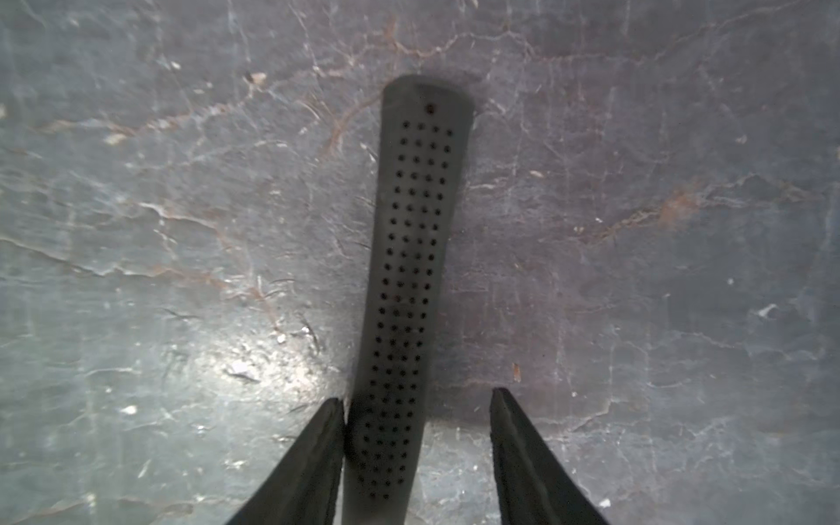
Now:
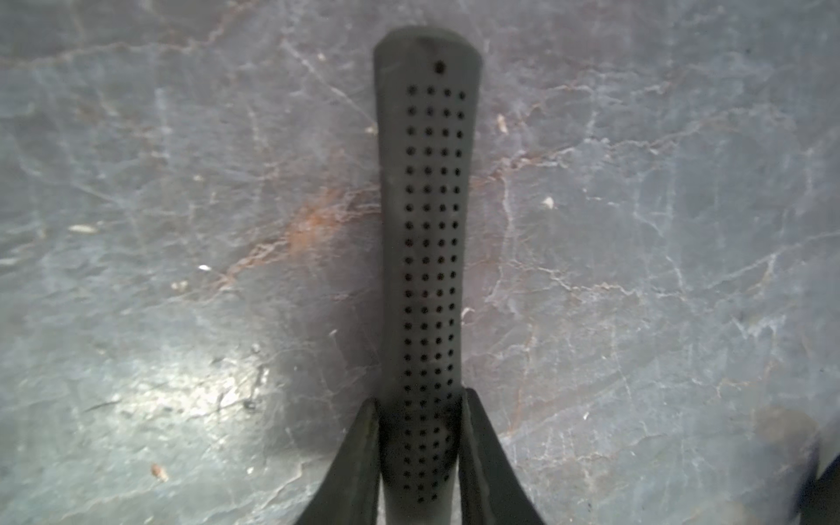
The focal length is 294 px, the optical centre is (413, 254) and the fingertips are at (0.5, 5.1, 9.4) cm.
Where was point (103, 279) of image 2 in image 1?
[536, 213]
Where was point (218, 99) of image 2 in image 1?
[646, 100]
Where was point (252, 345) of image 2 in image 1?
[609, 289]
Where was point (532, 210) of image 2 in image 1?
out of view
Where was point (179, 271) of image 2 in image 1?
[582, 218]
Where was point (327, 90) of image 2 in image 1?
[718, 105]
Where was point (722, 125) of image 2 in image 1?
out of view
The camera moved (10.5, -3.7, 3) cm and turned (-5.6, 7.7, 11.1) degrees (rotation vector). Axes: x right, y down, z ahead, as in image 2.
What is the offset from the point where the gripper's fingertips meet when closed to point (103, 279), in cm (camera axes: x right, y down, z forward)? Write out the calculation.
In image 1: (536, 213)
Lens distortion: small
With the camera's turn undone = (536, 213) rotated by (5.6, -7.7, -11.1) degrees = (482, 167)
Shift in x = 482 - 103 = 379 px
Pixels from centre = 482 - 413 = 69 px
Depth = (focal length · move right - pixels from centre · move ahead) / shift = (294 · 10.5 - 69 · 3) / 379 = (3087 - 207) / 379 = 2880 / 379 = 7.6 cm
Right of the camera = (x - centre x) · depth / focal length = (103 - 413) · 7.6 / 294 = -8.0 cm
Down from the camera = (y - centre y) · depth / focal length = (279 - 254) · 7.6 / 294 = 0.6 cm
From the fingertips = (right, down, depth) - fingertips = (-8.0, 0.6, 7.6) - (0.5, 5.1, 9.4) = (-8.5, -4.5, -1.8) cm
Between the fingers? no
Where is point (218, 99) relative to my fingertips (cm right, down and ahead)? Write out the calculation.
In image 1: (646, 100)
Lens distortion: small
With the camera's turn undone = (646, 100) rotated by (5.6, -7.7, -11.1) degrees = (565, 39)
Shift in x = 565 - 218 = 347 px
Pixels from centre = 565 - 413 = 152 px
Depth = (focal length · move right - pixels from centre · move ahead) / shift = (294 · 10.5 - 152 · 3) / 347 = (3087 - 456) / 347 = 2631 / 347 = 7.6 cm
Right of the camera ≈ -5.0 cm
Down from the camera ≈ -3.7 cm
From the fingertips = (right, down, depth) - fingertips = (-5.0, -3.7, 7.6) - (0.5, 5.1, 9.4) = (-5.5, -8.8, -1.8) cm
Between the fingers? no
